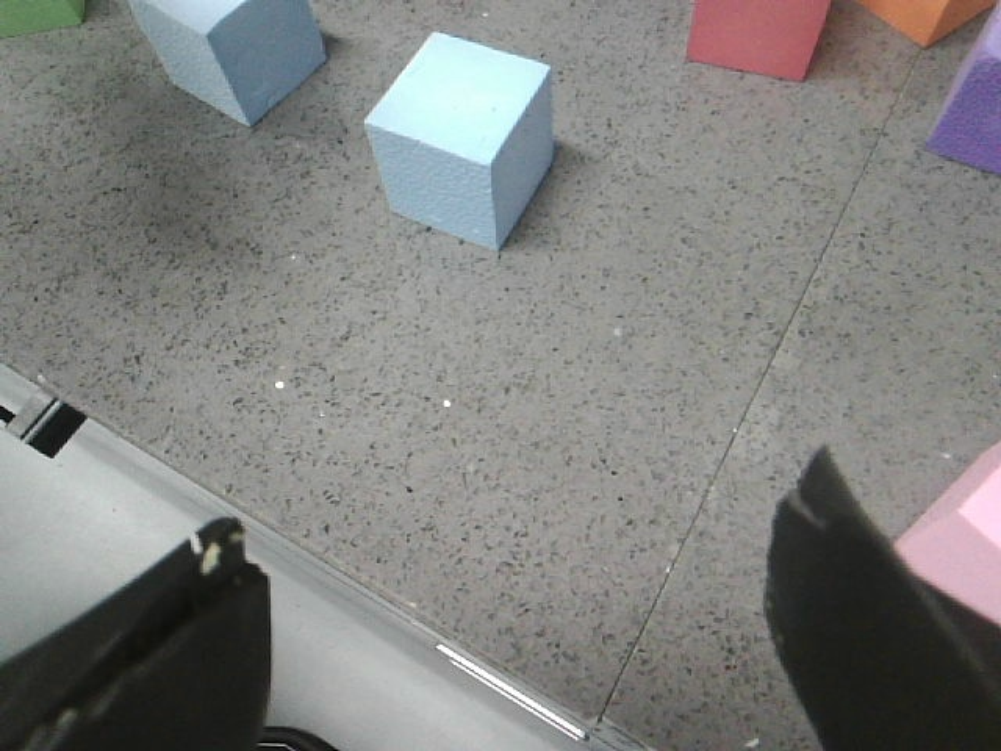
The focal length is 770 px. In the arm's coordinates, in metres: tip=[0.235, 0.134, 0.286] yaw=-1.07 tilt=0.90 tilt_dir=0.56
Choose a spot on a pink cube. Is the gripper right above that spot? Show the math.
Pink cube: at (950, 546)
Where the gripper would land: (556, 709)
Error right in the picture ≈ 0.125 m
Error up in the picture ≈ 0.040 m
Picture right, in the arm's axes = (cos(yaw), sin(yaw)) = (cos(-1.07), sin(-1.07)) = (0.480, -0.877)
Picture up, in the arm's axes = (-sin(yaw), cos(yaw)) = (0.877, 0.480)
Move = error right × picture right + error up × picture up = 0.125 × (0.480, -0.877) + 0.040 × (0.877, 0.480) = (0.095, -0.090) m
Goal = tip + move = (0.235, 0.134) + (0.095, -0.090) = (0.330, 0.044) m
Distance to move = √(0.095² + (-0.090)²) = 0.131 m
Lined up (within 0.02 m)? 0.131 ≥ 0.02, so no
